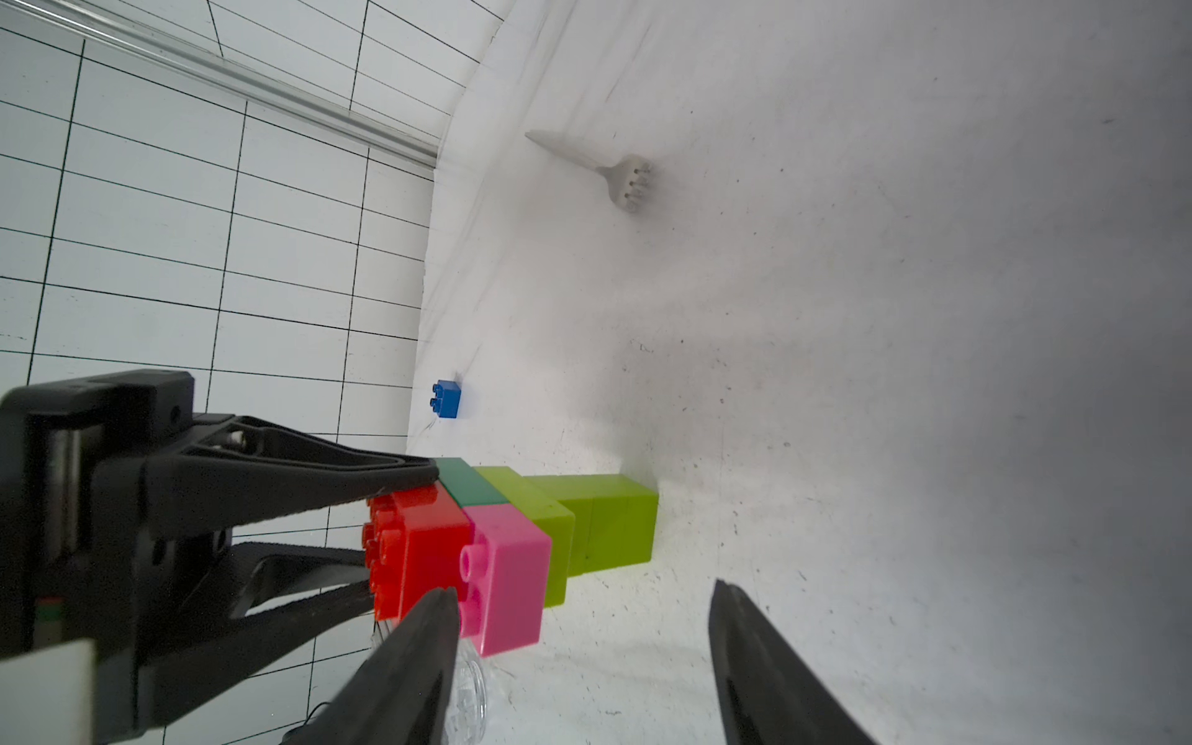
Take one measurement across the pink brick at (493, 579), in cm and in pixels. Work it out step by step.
Real size ≈ 2.5 cm
Edge pixels: (463, 578), (545, 583)
Size in the image = √((545 − 463)² + (583 − 578)²) = 82 px
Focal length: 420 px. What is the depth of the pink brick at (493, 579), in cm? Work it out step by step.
Distance from the camera = focal length × real size ÷ size in the image = 420 × 2.5 ÷ 82 = 12.8 cm
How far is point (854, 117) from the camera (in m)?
0.14
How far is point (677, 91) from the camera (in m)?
0.22
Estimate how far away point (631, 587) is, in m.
0.21
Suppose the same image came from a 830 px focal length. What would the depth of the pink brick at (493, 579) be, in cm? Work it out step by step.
Distance from the camera = focal length × real size ÷ size in the image = 830 × 2.5 ÷ 82 = 25.3 cm
